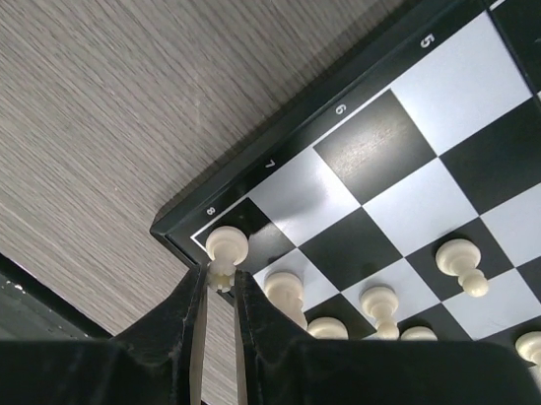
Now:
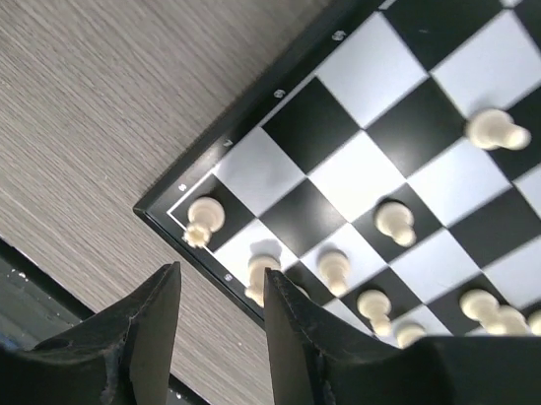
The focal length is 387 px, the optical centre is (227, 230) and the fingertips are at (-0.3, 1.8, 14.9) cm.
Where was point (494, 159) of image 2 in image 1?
out of view
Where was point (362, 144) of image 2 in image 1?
[434, 173]
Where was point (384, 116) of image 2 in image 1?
[467, 144]
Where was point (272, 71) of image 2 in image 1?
[334, 81]
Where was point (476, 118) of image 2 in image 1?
out of view
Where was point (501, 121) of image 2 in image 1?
out of view
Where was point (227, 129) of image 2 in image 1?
[271, 147]
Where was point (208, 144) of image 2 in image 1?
[246, 163]
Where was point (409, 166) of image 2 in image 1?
[486, 201]
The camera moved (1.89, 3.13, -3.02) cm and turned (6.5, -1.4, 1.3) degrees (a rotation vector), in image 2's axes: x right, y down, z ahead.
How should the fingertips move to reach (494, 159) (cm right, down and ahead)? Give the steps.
In image 1: out of view, so can't triangulate
Depth ≈ 16.4 cm
Right of the camera ≈ 11.5 cm
Down from the camera ≈ -3.1 cm
From the fingertips = (right, down, depth) - fingertips = (11.5, -3.1, 16.4) - (-0.3, 1.8, 14.9) = (11.8, -4.9, 1.5) cm
Between the fingers? no
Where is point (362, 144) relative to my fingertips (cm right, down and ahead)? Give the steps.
In image 1: (434, 173)
Lens distortion: small
Corrected for the turn = (434, 173) rotated by (-6.5, 1.4, -1.3) degrees = (443, 212)
Parallax in x = 443 - 362 = 81 px
Pixels from centre = 443 - 227 = 216 px
Depth = (focal length * move right - pixels from centre * move ahead) / parallax = (387 * 1.89 - 216 * (-3.02)) / 81 = (731.43 - (-652.32)) / 81 = 1383.75 / 81 = 17.1 cm
Right of the camera = (x - centre x) * depth / focal length = (362 - 227) * 17.1 / 387 = 6.0 cm
Down from the camera = (y - centre y) * depth / focal length = (144 - 230) * 17.1 / 387 = -3.8 cm
From the fingertips = (right, down, depth) - fingertips = (6.0, -3.8, 17.1) - (-0.3, 1.8, 14.9) = (6.3, -5.6, 2.2) cm
Between the fingers? no
